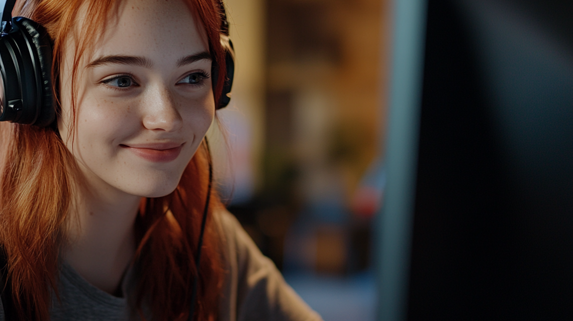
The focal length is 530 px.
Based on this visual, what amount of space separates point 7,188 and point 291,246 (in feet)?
11.4

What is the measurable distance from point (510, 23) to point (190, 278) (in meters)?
0.55

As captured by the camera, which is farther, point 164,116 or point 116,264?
point 116,264

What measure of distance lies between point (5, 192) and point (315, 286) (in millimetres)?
3212

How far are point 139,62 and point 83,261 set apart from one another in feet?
0.95

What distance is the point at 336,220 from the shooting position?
4073 mm

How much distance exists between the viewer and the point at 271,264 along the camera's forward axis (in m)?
0.90

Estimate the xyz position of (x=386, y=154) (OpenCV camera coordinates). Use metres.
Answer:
(0.11, -0.01, 0.58)

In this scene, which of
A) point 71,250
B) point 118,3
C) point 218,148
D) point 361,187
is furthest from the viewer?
point 361,187

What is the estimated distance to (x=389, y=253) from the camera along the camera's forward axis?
1.89 feet

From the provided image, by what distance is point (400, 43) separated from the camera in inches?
21.7

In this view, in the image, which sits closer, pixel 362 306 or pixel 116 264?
pixel 116 264

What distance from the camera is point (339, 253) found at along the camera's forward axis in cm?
385

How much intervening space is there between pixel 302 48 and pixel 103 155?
4.06 metres

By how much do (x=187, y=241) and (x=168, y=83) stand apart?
305 millimetres

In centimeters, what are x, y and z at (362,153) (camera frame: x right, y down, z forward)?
(61, -6, 431)

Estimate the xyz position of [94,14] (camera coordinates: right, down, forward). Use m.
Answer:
(-0.20, -0.16, 0.56)

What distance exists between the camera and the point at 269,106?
4697 millimetres

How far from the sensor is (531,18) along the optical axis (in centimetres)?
65

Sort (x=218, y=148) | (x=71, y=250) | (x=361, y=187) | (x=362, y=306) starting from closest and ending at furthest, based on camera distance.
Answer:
(x=71, y=250) < (x=218, y=148) < (x=362, y=306) < (x=361, y=187)

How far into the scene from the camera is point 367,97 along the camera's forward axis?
4.31 m

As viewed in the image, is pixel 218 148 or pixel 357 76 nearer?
pixel 218 148

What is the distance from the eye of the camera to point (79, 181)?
66 cm
